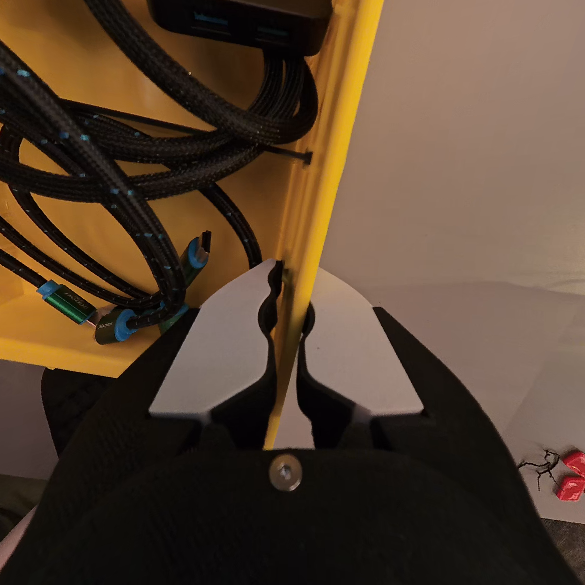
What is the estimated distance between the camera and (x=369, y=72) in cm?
14.9

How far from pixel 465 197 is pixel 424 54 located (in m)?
0.085

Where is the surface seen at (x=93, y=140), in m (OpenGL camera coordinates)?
(-0.058, 0.045, -0.078)

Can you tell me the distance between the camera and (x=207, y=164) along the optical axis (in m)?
0.096

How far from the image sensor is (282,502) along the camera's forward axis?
48mm

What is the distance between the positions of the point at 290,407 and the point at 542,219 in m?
0.236

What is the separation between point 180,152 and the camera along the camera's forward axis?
93mm

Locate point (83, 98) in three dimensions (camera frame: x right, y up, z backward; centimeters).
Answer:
(-11.8, 11.0, -15.0)

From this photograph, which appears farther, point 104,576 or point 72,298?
point 72,298

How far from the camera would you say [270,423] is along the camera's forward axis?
131 millimetres

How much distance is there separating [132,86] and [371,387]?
0.191 metres

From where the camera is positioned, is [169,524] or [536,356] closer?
[169,524]

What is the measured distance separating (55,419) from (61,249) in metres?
0.153

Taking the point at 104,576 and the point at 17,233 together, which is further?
the point at 17,233

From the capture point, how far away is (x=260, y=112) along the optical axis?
0.334 feet

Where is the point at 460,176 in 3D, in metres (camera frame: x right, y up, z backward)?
(0.106, 0.074, -0.171)

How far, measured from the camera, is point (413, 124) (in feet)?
0.523

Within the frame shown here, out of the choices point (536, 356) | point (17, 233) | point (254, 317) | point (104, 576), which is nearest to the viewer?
point (104, 576)

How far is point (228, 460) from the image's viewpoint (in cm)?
5.4

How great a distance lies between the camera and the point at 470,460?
58 mm

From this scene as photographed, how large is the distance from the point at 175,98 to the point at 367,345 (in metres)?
0.096

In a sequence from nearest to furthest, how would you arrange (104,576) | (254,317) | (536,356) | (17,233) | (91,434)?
(104,576), (91,434), (254,317), (17,233), (536,356)

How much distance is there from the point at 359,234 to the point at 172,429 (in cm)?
16.1
